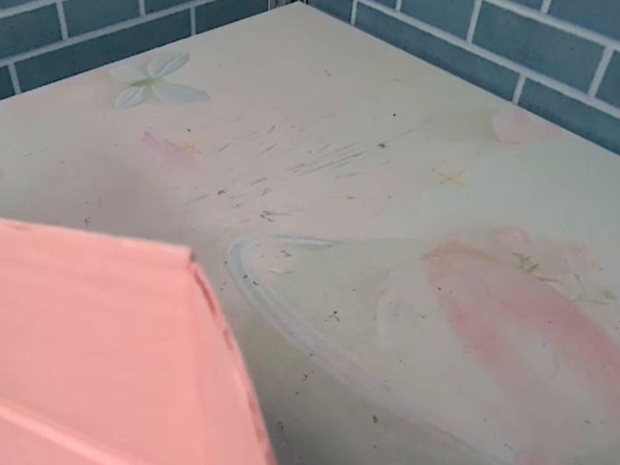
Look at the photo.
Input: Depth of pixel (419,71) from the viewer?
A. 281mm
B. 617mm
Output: B
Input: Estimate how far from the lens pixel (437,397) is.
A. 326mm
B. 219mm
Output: A
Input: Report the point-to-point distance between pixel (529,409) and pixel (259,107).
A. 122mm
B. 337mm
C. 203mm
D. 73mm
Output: B
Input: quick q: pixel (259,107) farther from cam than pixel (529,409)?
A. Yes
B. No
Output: A
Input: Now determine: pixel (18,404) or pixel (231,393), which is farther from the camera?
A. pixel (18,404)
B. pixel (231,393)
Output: A
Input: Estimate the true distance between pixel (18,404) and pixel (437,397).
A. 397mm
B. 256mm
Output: B
